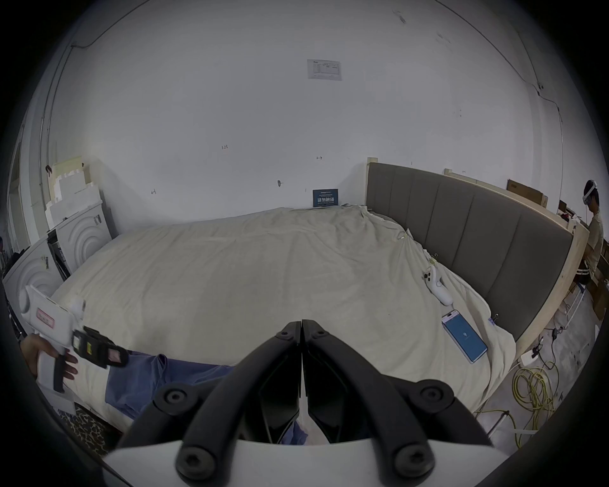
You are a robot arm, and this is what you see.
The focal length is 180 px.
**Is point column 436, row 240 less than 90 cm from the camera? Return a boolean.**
True

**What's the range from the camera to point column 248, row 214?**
115.1 cm.

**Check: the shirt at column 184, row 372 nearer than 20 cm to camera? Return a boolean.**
False

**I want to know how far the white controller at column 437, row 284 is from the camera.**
40.7 cm.

